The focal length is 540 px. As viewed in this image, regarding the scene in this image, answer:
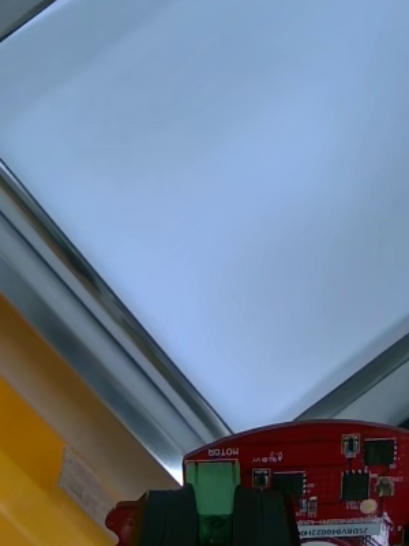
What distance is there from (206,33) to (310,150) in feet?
0.21

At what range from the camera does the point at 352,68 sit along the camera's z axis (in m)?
0.22

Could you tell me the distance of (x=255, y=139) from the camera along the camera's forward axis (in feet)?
0.74

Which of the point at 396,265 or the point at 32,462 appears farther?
the point at 396,265

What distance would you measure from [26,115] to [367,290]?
168 millimetres

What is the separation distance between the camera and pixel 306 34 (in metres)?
0.21

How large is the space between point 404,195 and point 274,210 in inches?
2.39

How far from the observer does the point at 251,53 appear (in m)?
0.21

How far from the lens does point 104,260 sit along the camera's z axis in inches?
9.14

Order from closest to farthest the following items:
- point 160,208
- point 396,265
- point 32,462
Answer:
point 32,462 → point 160,208 → point 396,265

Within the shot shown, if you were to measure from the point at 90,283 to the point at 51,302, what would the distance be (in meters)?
0.03

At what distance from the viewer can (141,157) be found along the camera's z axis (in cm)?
22.2

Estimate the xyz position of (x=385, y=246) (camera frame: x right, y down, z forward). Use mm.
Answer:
(84, -12, 246)

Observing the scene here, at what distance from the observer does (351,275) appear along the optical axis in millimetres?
248

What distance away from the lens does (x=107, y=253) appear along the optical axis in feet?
0.76

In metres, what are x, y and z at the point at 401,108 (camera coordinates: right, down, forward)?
(0.086, -0.072, 0.229)

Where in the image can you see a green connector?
(214, 477)

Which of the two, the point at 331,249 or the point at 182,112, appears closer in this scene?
the point at 182,112
